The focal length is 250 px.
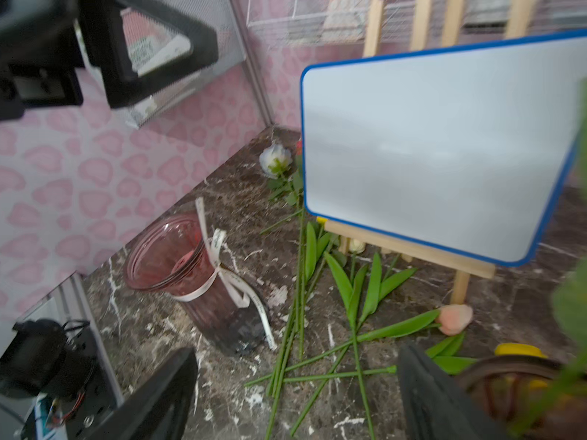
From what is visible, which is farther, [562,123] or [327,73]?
[327,73]

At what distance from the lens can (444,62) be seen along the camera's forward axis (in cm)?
25.6

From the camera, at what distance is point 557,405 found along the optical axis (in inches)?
4.78

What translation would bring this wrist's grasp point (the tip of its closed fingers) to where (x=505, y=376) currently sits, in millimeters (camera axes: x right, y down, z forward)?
(114, 28, 37)

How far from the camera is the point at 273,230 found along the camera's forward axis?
21.61 inches

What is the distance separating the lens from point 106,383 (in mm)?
415

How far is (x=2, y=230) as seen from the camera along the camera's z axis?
53.3cm

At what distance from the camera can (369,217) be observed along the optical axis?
371mm

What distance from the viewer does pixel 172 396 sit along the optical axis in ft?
0.26

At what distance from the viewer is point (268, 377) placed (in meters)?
0.36

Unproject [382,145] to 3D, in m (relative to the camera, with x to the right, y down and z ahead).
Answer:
(0.116, -0.091, 0.322)

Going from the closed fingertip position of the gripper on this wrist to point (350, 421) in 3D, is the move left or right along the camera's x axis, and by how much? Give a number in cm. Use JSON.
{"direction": "right", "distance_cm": 7.1}

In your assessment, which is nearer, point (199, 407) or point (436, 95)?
point (436, 95)

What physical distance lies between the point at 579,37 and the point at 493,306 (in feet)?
0.95

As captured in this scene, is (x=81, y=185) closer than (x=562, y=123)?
No

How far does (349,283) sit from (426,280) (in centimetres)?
12.0

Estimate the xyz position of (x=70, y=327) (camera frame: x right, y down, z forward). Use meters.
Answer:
(-0.483, 0.216, 0.529)

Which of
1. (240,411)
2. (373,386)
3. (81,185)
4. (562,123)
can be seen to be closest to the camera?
(562,123)

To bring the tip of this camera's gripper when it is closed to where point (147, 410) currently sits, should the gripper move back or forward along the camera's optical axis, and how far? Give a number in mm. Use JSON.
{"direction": "back", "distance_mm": 28}

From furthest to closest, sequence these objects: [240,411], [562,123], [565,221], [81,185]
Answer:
[81,185] > [565,221] > [240,411] > [562,123]

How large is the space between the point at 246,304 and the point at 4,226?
23.92 inches

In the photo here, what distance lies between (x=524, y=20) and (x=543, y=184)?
14.0 cm

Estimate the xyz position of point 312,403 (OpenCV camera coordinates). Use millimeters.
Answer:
(25, 226, 326)

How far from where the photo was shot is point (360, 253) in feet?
1.49

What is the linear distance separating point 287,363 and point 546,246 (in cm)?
42.2

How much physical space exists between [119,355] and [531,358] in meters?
0.58

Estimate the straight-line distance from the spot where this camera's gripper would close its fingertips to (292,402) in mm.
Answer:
298
